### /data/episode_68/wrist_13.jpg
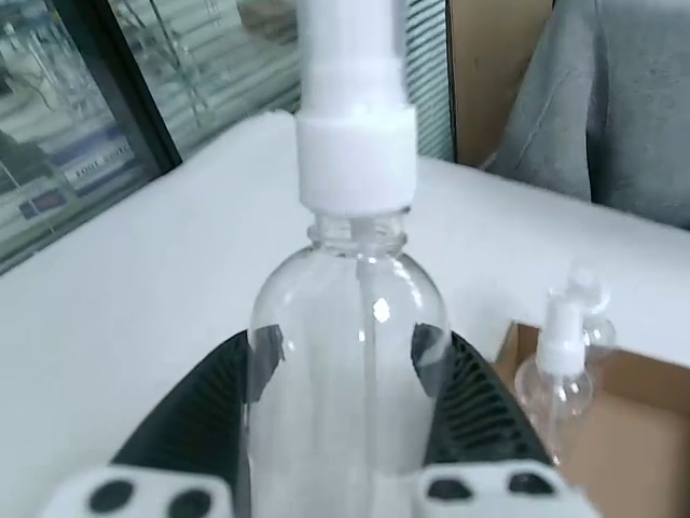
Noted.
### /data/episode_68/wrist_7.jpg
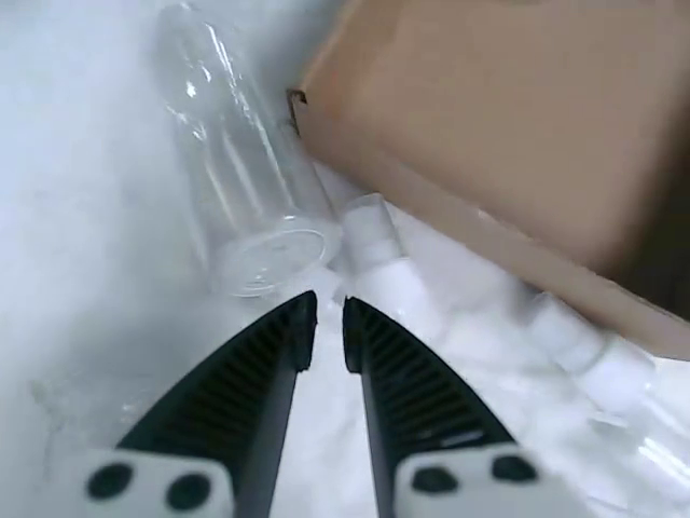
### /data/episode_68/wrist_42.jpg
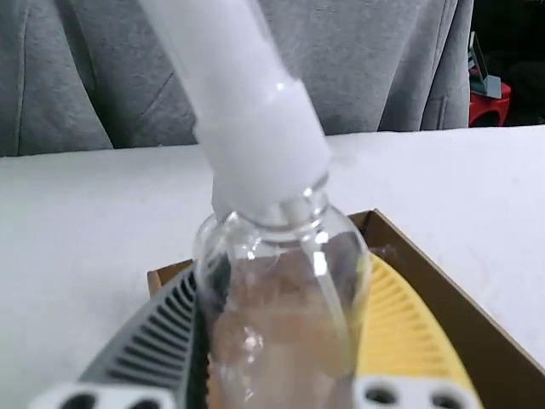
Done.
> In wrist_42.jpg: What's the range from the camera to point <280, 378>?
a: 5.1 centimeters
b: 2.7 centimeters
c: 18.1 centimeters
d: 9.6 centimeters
d
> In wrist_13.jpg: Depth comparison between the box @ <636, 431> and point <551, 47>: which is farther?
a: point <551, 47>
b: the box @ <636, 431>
a
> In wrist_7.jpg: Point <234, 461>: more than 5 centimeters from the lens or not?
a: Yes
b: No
a
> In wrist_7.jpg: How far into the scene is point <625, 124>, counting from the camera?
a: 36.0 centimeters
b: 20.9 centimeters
b
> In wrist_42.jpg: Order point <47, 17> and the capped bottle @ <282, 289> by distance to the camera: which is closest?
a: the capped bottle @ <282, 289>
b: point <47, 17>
a
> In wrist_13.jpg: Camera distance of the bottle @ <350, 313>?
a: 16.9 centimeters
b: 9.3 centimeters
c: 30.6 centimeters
b
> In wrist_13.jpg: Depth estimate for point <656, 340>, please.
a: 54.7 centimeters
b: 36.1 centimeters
b
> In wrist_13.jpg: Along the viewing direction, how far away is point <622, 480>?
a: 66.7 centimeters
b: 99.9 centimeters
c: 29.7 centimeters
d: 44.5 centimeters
c
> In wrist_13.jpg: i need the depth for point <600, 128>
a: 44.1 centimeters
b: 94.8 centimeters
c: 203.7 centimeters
a
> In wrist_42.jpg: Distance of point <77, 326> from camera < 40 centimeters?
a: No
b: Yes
b
